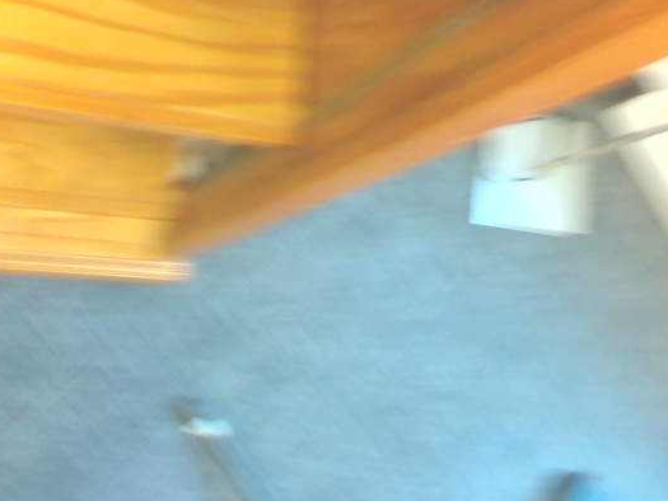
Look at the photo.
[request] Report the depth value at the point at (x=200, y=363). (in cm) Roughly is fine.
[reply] 116 cm.
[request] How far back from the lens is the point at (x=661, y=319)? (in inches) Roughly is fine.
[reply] Around 64 in.
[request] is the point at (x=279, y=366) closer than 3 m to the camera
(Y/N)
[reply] Y
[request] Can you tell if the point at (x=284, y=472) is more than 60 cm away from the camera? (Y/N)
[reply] Y
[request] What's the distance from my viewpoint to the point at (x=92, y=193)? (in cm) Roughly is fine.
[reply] Maybe 100 cm.
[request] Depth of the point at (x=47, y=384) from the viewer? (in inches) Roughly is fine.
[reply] The depth is 42 in.
